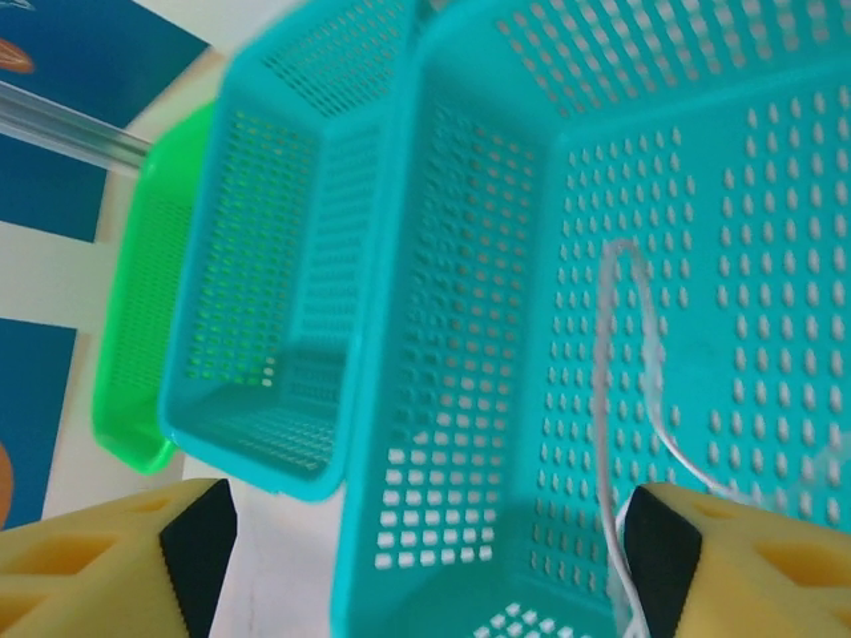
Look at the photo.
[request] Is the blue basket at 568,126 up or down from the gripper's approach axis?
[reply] Up
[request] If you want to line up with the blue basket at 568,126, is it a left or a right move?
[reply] Right
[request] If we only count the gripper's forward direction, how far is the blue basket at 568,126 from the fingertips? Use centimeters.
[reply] 27 cm
